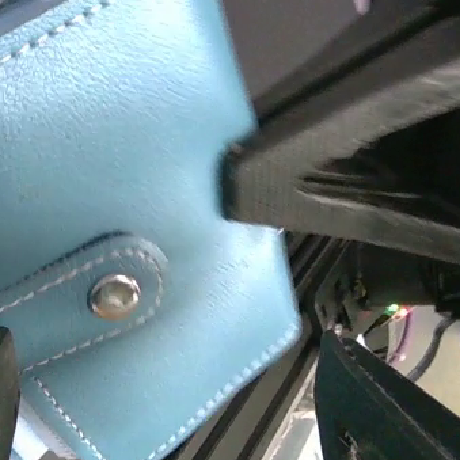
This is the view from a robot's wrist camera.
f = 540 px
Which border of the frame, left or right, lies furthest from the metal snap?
Right
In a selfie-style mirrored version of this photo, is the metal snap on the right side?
Yes
